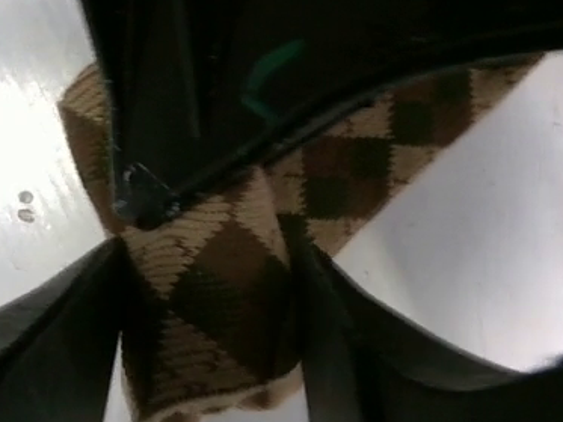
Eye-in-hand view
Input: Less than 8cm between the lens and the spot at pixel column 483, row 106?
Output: no
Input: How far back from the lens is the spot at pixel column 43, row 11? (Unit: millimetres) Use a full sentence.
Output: The camera sees the spot at pixel column 43, row 11 at a depth of 161mm.
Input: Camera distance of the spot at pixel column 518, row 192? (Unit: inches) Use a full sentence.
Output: From the viewpoint of this photo, the spot at pixel column 518, row 192 is 7.4in away.
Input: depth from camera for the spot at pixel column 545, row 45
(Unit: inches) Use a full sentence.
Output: From the lens, the spot at pixel column 545, row 45 is about 2.6in away.
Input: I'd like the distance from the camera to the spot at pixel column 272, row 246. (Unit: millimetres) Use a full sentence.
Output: The spot at pixel column 272, row 246 sits 130mm from the camera.
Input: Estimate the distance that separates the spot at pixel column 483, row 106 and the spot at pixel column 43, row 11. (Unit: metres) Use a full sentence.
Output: Taking depth into account, the spot at pixel column 483, row 106 and the spot at pixel column 43, row 11 are 0.129m apart.
